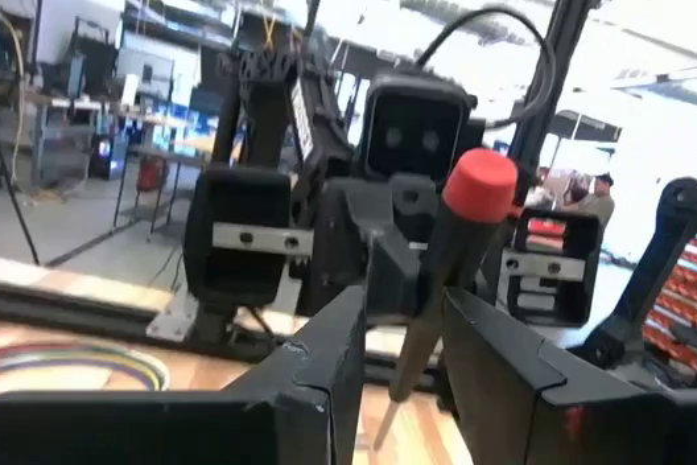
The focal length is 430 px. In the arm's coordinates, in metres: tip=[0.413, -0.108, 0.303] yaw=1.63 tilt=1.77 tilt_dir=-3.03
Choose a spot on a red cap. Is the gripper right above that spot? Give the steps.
Red cap: at (479, 188)
Where the gripper would land: (410, 306)
Gap right in the picture: about 0.005 m
Gap up in the picture: about -0.018 m (as if seen from straight overhead; perspective puts the point's pixel above the landing spot)
Picture right, in the arm's axes = (cos(yaw), sin(yaw)) = (cos(1.63), sin(1.63)) = (-0.059, 0.998)
Picture up, in the arm's axes = (-sin(yaw), cos(yaw)) = (-0.998, -0.059)
Move = gap right * picture right + gap up * picture up = 0.005 * (-0.059, 0.998) + (-0.018) * (-0.998, -0.059) = (0.018, 0.006) m
Target = tip + move = (0.413, -0.108) + (0.018, 0.006) = (0.431, -0.102) m
Distance to move = sqrt(0.018^2 + 0.006^2) = 0.019 m
Lined up (within 0.02 m)? 0.019 < 0.02, so yes
